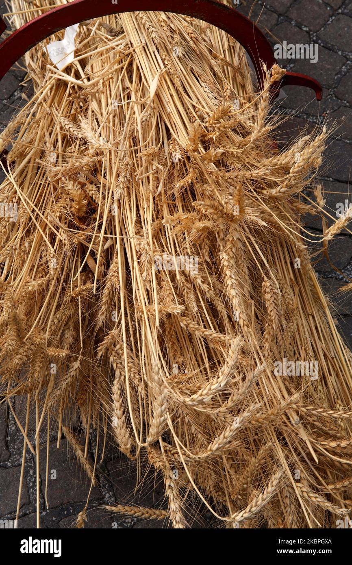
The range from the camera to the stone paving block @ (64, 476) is 94 centimetres.
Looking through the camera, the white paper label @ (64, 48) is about 87 centimetres away.
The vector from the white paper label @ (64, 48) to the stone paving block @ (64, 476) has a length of 62 centimetres.
